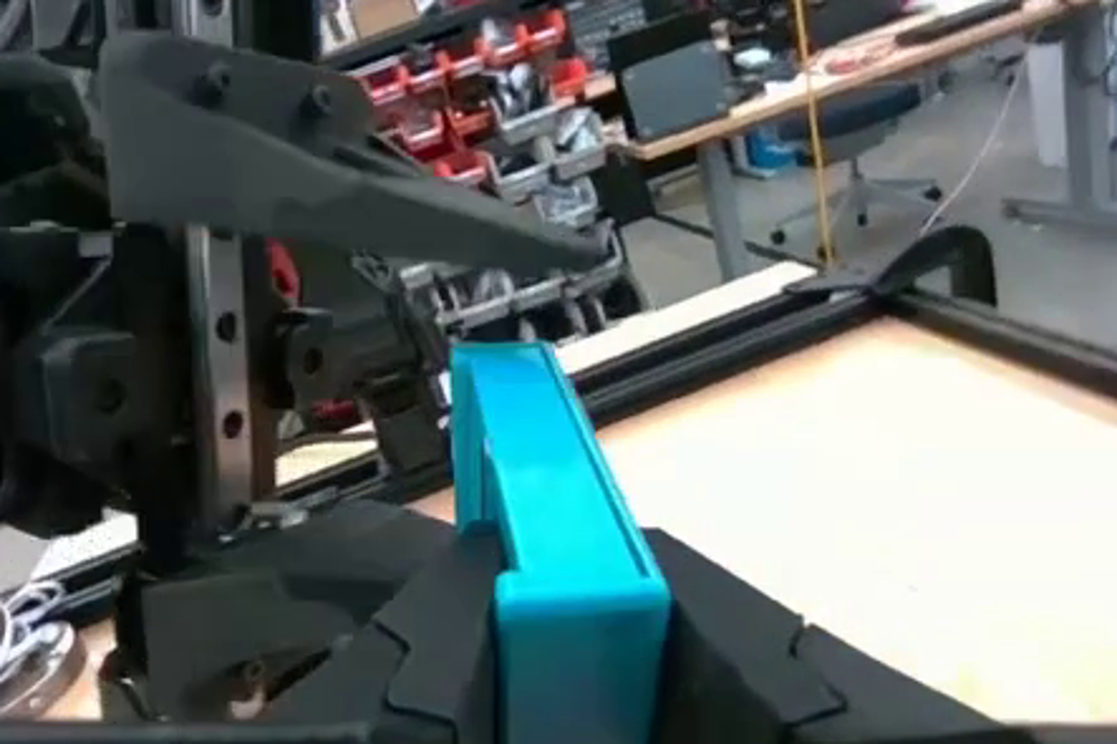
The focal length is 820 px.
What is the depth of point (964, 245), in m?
0.597
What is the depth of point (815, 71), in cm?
222.5
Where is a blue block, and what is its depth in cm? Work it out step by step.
Location: (583, 596)
Edges: (496, 593), (655, 569)
Size in pixels = sqrt((655 - 496)^2 + (593 - 569)^2) = 161 px
Physical size: about 1.6 cm
Depth = focal length * physical size / size in pixels = 820 * 1.6 / 161 = 8.1 cm
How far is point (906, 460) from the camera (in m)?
0.447
